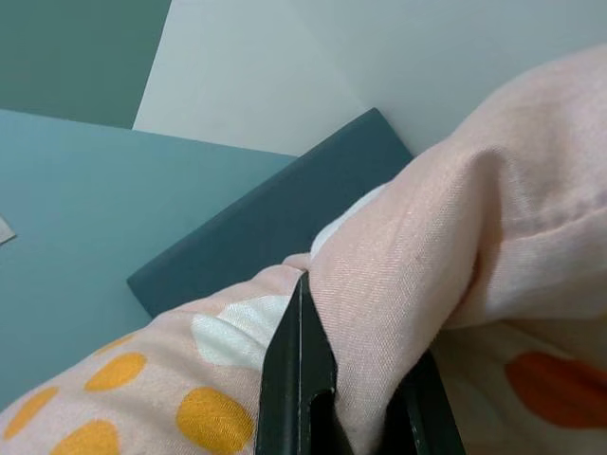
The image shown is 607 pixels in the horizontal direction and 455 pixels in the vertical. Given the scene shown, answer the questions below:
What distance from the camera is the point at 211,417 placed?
8.4 cm

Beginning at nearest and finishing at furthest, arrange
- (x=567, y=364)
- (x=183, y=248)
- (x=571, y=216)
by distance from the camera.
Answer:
(x=571, y=216) < (x=567, y=364) < (x=183, y=248)

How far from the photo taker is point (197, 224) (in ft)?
2.772

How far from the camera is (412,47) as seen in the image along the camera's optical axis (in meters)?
0.823

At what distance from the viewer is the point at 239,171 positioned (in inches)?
34.16

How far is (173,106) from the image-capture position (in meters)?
0.867

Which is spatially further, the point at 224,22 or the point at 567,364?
the point at 224,22

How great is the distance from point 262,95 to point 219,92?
0.322 ft

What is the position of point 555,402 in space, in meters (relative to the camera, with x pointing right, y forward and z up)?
(0.058, 0.088, -0.041)

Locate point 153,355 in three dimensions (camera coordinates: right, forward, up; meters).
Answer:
(-0.040, 0.103, -0.036)

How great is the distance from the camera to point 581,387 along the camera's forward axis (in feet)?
0.283

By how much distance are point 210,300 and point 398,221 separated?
0.087 meters

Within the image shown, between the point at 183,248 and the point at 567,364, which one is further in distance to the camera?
the point at 183,248

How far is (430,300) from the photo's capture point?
0.062 metres

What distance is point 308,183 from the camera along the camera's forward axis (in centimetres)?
89.6

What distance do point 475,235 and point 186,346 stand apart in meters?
0.081

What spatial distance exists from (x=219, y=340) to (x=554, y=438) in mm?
85

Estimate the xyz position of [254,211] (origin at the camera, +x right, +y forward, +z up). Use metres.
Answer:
(-0.111, 0.870, 0.025)

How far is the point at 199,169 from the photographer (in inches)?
33.41

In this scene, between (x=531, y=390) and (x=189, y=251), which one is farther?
(x=189, y=251)

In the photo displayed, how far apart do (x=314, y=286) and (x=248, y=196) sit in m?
0.802

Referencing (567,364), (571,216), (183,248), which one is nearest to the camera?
(571,216)

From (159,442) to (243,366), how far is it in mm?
27
